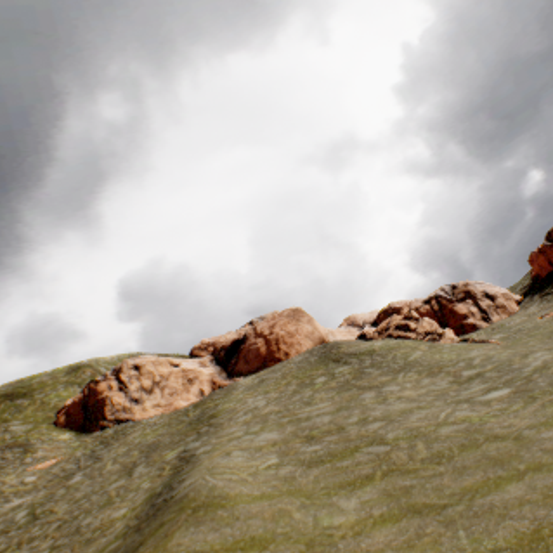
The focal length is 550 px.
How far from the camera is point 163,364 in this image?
54.5 m

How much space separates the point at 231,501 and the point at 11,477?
2916 centimetres

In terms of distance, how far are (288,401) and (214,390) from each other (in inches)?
718

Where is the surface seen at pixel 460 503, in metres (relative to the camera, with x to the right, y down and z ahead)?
(4.28, 5.23, 12.50)

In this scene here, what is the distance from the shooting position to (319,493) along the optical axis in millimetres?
16225

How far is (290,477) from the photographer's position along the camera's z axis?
18334 millimetres

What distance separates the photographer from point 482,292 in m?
46.0

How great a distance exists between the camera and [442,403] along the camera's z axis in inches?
884

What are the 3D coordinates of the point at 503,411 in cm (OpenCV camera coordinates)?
(809, 480, 1882)

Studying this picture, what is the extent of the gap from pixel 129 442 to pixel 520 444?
2954cm

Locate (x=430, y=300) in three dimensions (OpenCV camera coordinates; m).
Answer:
(13.58, 2.12, 46.81)

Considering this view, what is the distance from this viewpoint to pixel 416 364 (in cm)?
3044

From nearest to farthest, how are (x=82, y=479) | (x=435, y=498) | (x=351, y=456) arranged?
(x=435, y=498), (x=351, y=456), (x=82, y=479)

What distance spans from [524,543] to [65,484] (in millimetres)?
30415

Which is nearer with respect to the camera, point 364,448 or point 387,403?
point 364,448

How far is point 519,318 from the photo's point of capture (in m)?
40.3

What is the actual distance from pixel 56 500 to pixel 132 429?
38.5ft

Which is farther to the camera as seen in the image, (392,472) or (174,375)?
(174,375)

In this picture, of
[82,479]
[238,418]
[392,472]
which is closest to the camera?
[392,472]

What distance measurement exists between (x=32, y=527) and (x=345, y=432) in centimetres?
1635

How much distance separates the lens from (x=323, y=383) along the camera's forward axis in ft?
107

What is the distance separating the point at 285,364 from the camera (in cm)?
4437

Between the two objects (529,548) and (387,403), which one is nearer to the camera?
(529,548)
